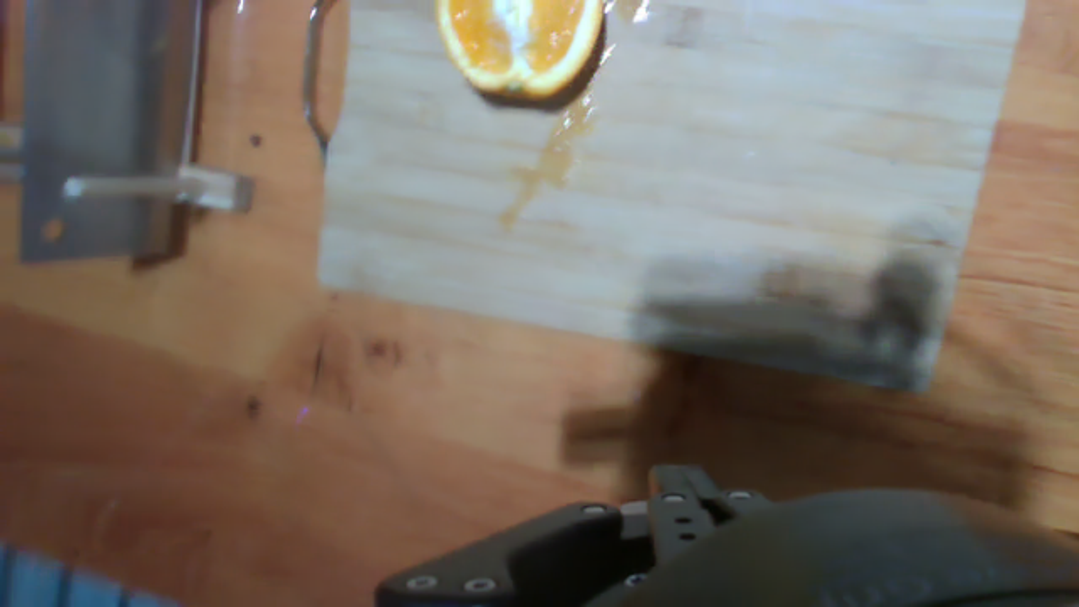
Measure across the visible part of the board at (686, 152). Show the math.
Physical size ~ 32.4 cm
Edges: (345, 101), (977, 196)
Apparent size = sqrt((977 - 345)**2 + (196 - 101)**2) = 639 px
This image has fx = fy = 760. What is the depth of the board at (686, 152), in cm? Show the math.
Distance = focal length * physical size / apparent size = 760 * 32.4 / 639 = 38.5 cm
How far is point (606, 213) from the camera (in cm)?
40.0
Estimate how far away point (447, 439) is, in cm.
45.2
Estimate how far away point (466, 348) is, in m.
0.439
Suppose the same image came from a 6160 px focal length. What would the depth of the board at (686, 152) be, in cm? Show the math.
Distance = focal length * physical size / apparent size = 6160 * 32.4 / 639 = 312.3 cm
